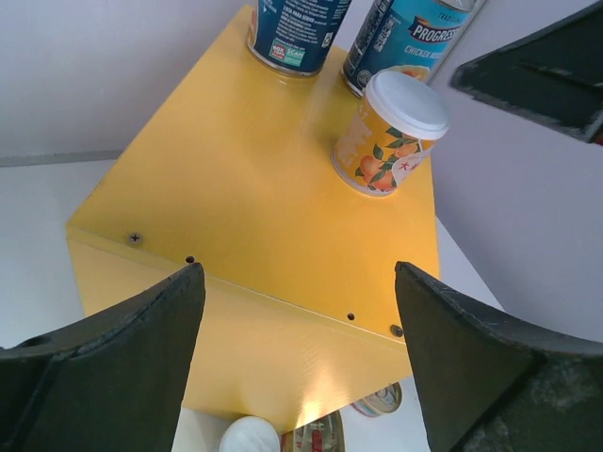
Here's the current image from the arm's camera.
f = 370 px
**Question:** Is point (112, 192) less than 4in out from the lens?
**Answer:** no

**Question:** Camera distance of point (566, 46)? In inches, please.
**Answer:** It's roughly 7.2in from the lens.

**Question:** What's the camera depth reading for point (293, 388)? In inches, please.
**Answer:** Its depth is about 13.1in.

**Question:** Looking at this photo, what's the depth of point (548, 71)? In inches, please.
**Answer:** That's 7.3in.

